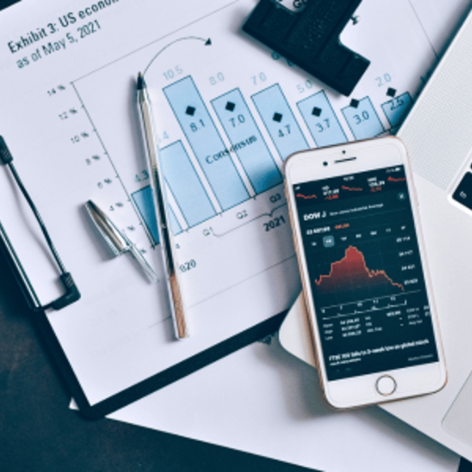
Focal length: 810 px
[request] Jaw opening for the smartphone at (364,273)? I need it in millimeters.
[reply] 67 mm
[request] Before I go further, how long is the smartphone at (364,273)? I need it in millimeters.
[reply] 138 mm
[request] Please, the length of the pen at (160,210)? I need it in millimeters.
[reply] 147 mm
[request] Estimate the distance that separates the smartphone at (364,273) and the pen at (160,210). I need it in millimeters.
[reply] 114 mm
